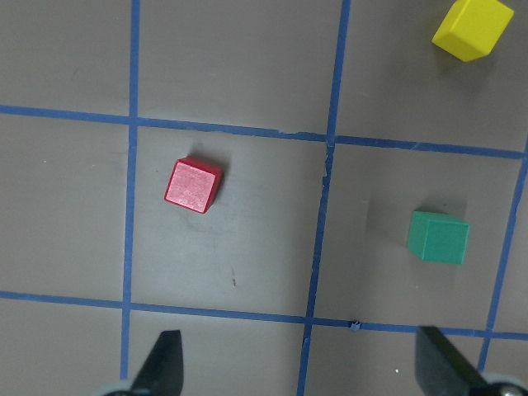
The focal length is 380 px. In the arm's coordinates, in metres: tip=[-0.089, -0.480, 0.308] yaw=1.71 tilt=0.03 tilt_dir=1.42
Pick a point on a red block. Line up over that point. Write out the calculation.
Red block: at (195, 179)
Spot straight below the gripper: (271, 214)
Offset right in the picture: about -0.085 m
Offset up in the picture: about 0.048 m
Picture right, in the arm's axes = (cos(yaw), sin(yaw)) = (cos(1.71), sin(1.71)) = (-0.139, 0.990)
Picture up, in the arm's axes = (-sin(yaw), cos(yaw)) = (-0.990, -0.139)
Move = offset right * picture right + offset up * picture up = -0.085 * (-0.139, 0.990) + 0.048 * (-0.990, -0.139) = (-0.036, -0.091) m
Target = tip + move = (-0.089, -0.480) + (-0.036, -0.091) = (-0.125, -0.571) m
Length of the move = sqrt((-0.036)^2 + (-0.091)^2) = 0.098 m
Already lined up (within 0.02 m)? 0.098 >= 0.02, so no
